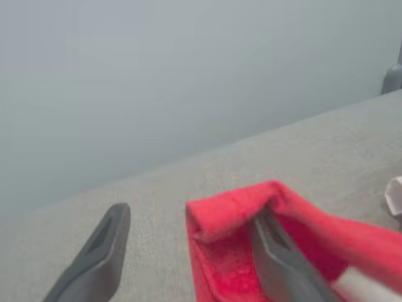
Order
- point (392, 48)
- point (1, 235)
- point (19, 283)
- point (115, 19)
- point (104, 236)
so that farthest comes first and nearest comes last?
point (392, 48) → point (115, 19) → point (1, 235) → point (19, 283) → point (104, 236)

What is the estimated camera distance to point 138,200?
0.267 m

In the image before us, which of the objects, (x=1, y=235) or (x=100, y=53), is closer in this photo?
(x=1, y=235)

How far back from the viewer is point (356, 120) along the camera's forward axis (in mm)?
306

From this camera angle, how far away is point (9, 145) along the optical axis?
1.685 ft

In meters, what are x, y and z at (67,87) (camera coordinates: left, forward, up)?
(0.221, 0.491, 0.105)

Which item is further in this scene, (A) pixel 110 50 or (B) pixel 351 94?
(B) pixel 351 94

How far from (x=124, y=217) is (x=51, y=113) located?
1.585 ft

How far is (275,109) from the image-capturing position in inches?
25.02

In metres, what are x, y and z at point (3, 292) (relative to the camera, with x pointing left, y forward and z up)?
(0.146, 0.208, -0.105)

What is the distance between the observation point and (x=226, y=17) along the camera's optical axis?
0.506 meters

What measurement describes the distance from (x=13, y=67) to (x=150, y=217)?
1.211ft

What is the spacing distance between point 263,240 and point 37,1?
476 millimetres

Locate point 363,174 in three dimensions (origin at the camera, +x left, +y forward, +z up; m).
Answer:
(-0.128, 0.238, -0.019)

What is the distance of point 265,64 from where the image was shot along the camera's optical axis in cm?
57.3

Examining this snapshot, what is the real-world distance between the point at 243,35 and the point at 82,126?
0.328 m

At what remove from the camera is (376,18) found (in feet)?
1.920

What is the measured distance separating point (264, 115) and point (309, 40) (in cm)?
16.1

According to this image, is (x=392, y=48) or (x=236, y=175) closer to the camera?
(x=236, y=175)

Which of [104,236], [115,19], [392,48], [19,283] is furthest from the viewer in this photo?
[392,48]

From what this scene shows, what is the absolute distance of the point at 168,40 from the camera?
1.634 ft

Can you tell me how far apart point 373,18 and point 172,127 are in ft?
1.435

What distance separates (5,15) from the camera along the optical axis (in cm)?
41.3
